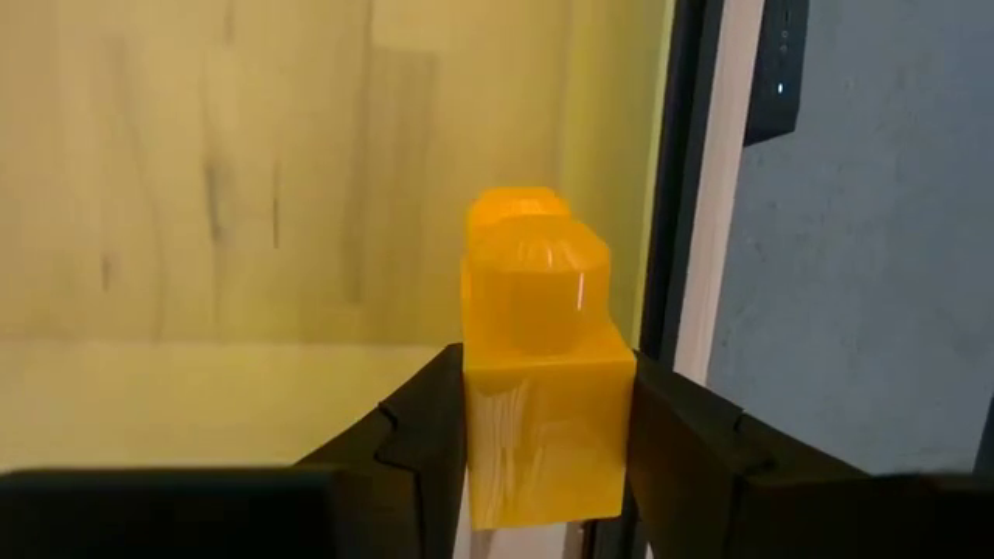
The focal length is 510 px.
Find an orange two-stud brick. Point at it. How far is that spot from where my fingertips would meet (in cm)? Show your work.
Where the fingertips would meet: at (547, 367), depth ≈ 10.9 cm
Orange two-stud brick: at (535, 311), depth ≈ 8.7 cm
Ahead = object depth - fingertip depth = 8.7 - 10.9 = -2.2 cm
Right of the fingertips ≈ -0.4 cm
Down from the fingertips ≈ -1.3 cm
Straight-line distance = √(ahead² + right² + down²) = √((-2.2)² + (-0.4)² + (-1.3)²) = 2.6 cm
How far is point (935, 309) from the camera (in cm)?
118.3
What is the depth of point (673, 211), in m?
0.175
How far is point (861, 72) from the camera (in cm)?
104.7
